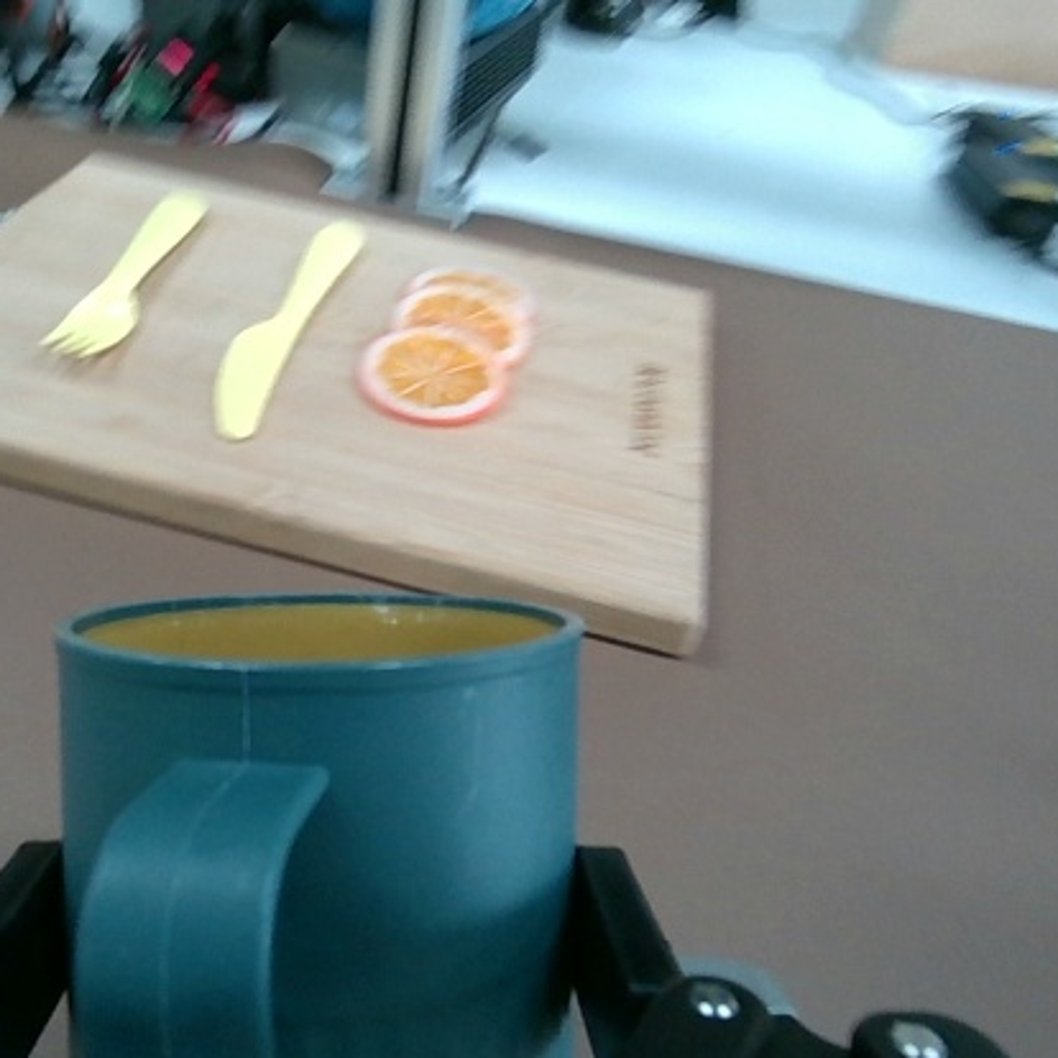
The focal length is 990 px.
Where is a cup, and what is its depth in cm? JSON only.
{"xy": [320, 785], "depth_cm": 11.5}
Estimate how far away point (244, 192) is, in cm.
50.4
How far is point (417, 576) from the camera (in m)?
0.322
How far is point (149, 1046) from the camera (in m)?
0.106
